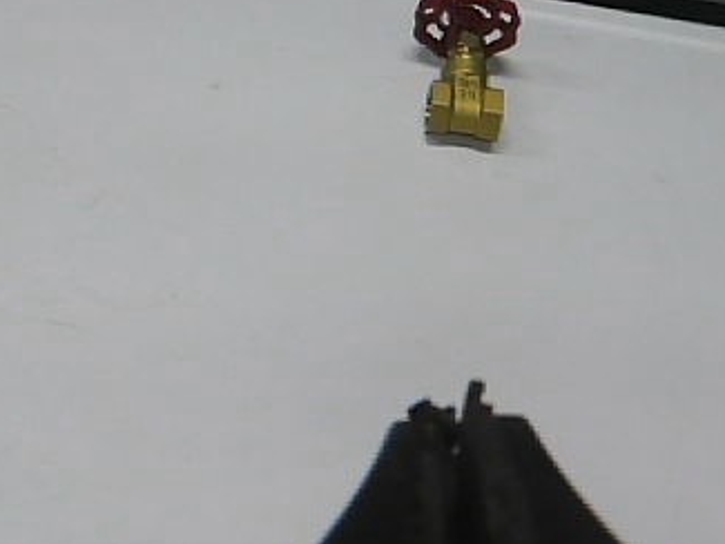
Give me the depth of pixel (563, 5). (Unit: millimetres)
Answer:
586 millimetres
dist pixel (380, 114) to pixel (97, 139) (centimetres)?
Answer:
12.7 centimetres
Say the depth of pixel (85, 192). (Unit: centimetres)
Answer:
45.3 centimetres
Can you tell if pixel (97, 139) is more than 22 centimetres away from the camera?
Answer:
yes
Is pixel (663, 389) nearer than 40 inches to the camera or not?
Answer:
yes
